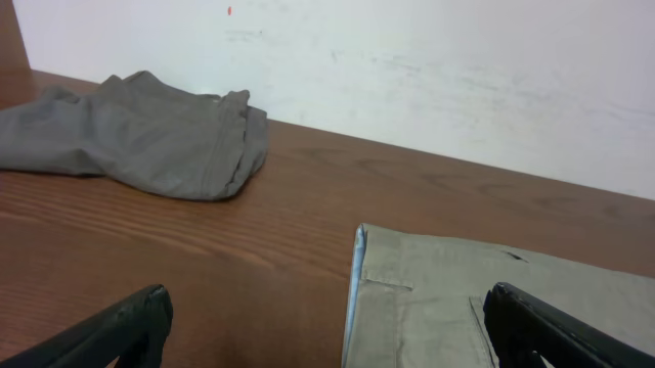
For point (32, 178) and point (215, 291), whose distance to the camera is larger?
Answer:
Point (32, 178).
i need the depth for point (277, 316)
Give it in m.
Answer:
Roughly 0.275 m.
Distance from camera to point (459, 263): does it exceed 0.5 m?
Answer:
No.
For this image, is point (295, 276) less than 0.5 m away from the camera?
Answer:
Yes.
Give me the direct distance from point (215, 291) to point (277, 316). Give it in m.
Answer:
Roughly 0.058 m.
